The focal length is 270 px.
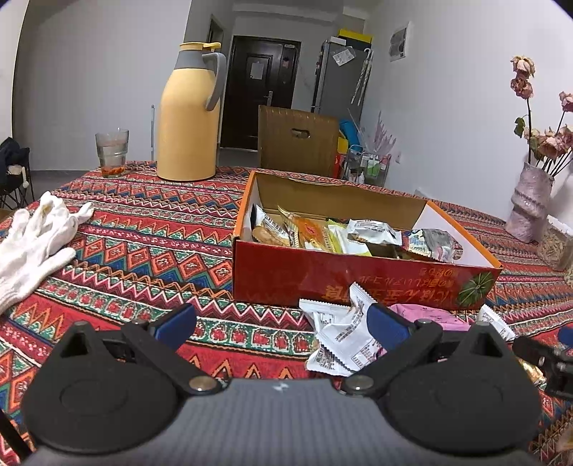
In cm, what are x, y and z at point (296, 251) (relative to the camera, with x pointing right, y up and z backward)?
(1.2, -1.0, -22.5)

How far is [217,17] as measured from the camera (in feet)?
8.705

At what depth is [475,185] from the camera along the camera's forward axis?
3.299 ft

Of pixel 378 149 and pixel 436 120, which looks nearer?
pixel 436 120

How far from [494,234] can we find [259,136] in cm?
97.9

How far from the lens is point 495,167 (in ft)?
2.820

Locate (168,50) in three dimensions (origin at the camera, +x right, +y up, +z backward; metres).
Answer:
(-1.138, 1.889, -2.005)

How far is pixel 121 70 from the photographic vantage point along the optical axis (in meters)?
2.037

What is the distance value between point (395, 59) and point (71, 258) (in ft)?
8.601

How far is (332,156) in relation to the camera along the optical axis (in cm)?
122.4

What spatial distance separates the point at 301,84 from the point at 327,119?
3.671m

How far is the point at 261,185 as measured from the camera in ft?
1.408

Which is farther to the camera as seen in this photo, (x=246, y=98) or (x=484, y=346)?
(x=246, y=98)

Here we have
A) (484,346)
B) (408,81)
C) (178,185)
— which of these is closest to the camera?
(484,346)

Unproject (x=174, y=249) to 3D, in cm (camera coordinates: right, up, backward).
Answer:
(-13.5, -1.3, -31.8)

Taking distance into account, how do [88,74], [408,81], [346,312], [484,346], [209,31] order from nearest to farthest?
[484,346] → [346,312] → [408,81] → [88,74] → [209,31]

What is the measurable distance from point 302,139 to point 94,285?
1.100 m

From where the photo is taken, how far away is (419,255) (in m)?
0.265

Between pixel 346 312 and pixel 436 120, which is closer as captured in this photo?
pixel 346 312

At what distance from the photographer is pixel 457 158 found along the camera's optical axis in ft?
3.761

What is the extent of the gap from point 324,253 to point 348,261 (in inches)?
0.96

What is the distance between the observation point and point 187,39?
2.045 m

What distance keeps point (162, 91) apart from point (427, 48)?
2419mm
